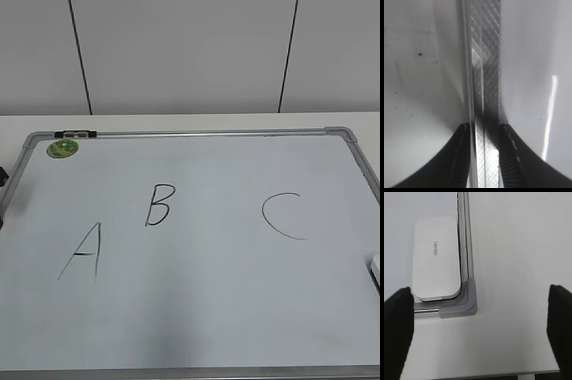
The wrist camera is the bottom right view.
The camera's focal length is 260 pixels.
<question>Is the eraser at (436, 257) on the gripper's right or left side?</question>
<answer>It's left for the eraser at (436, 257).</answer>
<question>distance from camera to the eraser at (436, 257) (m)?</question>
<answer>I'd say 0.339 metres.</answer>
